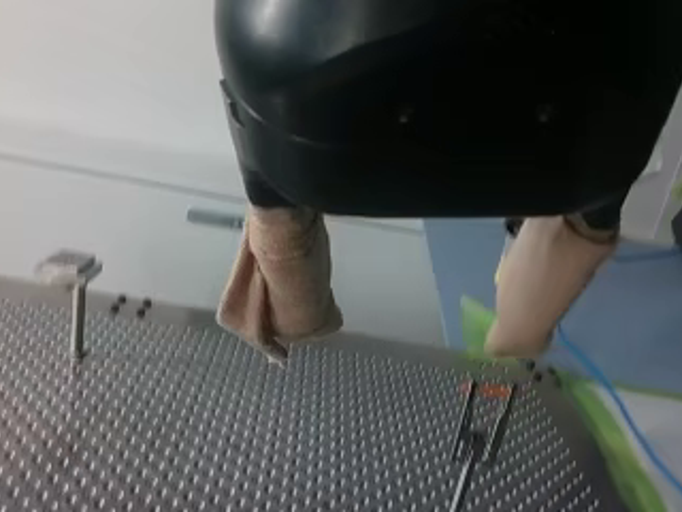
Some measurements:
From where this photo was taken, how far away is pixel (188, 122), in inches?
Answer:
~49.4 inches.
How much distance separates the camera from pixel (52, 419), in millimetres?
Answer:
~562 millimetres.
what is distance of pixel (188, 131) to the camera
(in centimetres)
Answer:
~125.8 centimetres.
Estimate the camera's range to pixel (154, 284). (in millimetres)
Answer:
~1237 millimetres.
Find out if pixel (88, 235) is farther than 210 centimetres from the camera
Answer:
No.
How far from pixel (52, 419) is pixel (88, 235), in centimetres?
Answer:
~69.4 centimetres.
